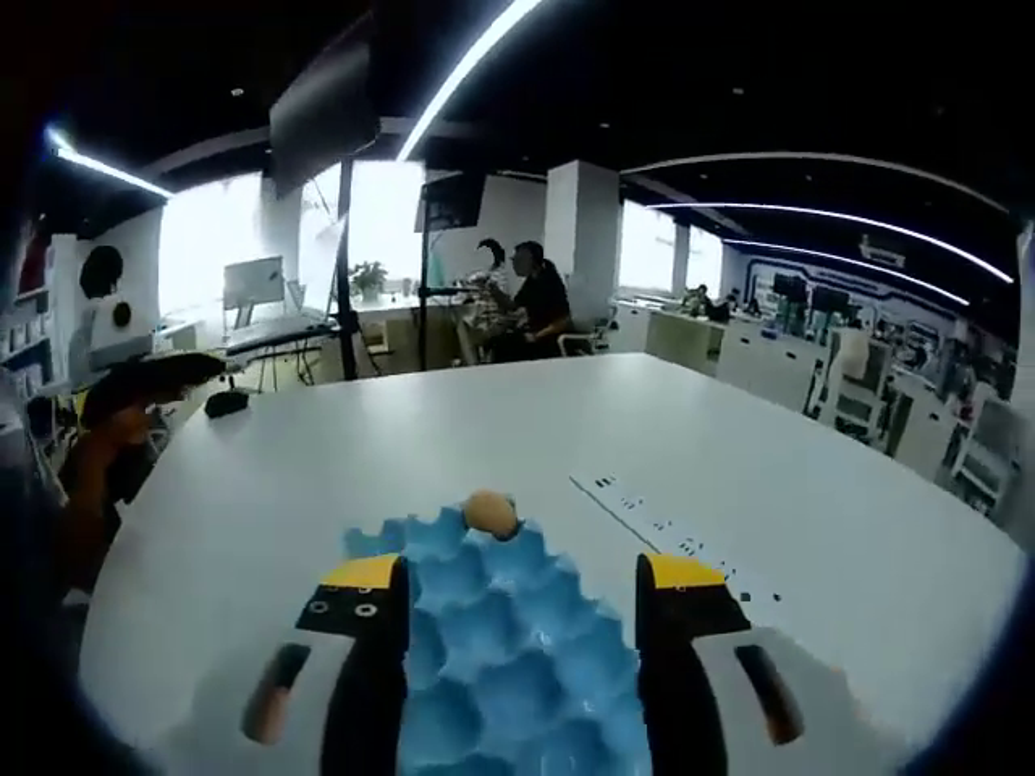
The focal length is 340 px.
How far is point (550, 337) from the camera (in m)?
2.133
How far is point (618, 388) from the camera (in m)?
0.665
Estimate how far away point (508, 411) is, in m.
0.538
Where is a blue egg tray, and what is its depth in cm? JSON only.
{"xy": [523, 666], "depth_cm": 13.8}
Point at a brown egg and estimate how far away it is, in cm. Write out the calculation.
Position in the image: (490, 513)
Edge pixels: (465, 503), (517, 522)
Span in pixels = √((517 − 465)² + (522 − 503)²) = 55 px
Real span ≈ 4.2 cm
Distance from the camera = focal length × real span ÷ span in pixels = 340 × 4.2 ÷ 55 = 26.0 cm
